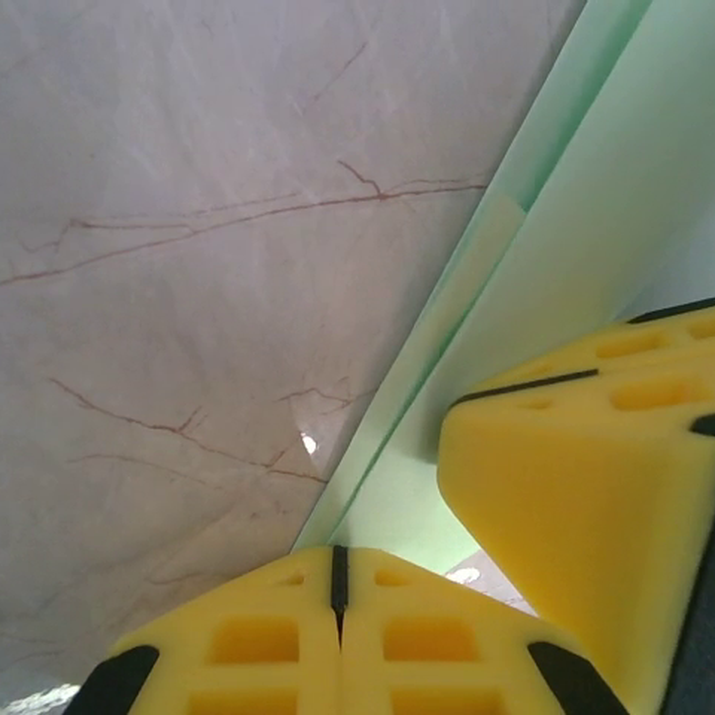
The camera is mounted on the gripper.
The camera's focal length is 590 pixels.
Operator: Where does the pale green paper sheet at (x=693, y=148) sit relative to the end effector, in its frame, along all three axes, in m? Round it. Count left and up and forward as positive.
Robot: (-0.07, 0.06, 0.05)
